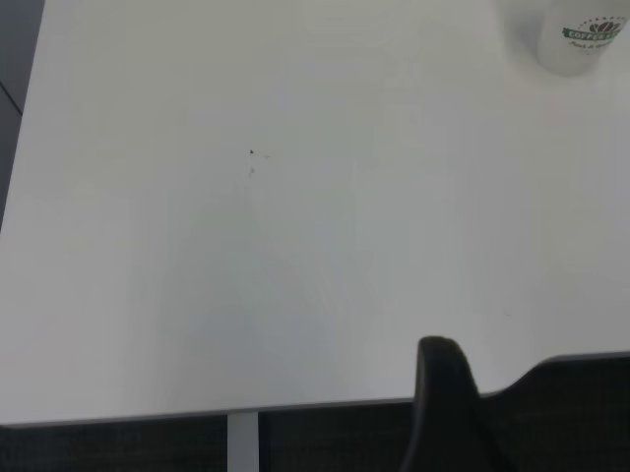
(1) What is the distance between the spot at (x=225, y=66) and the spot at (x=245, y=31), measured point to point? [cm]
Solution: 5.0
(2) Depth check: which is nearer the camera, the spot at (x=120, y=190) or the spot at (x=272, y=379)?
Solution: spot at (x=272, y=379)
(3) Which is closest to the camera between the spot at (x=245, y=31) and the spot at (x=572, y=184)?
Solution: spot at (x=572, y=184)
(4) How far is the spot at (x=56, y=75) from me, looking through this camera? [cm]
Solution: 60.8
